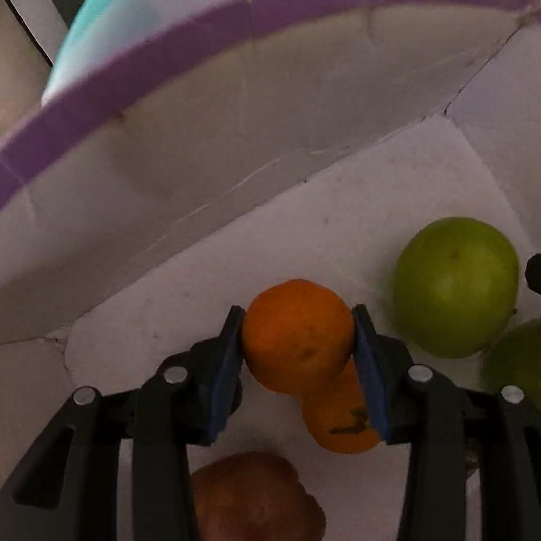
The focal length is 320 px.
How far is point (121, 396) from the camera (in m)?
0.067
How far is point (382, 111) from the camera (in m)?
0.141
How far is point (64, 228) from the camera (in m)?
0.076
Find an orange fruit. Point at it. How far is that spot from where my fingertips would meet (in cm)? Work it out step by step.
Where the fingertips would meet: pixel (299, 320), depth ~ 13.1 cm
Orange fruit: pixel (299, 328), depth ~ 9.6 cm
Ahead = object depth - fingertip depth = 9.6 - 13.1 = -3.5 cm
Right of the fingertips ~ 0.0 cm
Down from the fingertips ~ -0.7 cm
Total distance = sqrt(ahead**2 + right**2 + down**2) = sqrt((-3.5)**2 + 0.0**2 + (-0.7)**2) = 3.6 cm
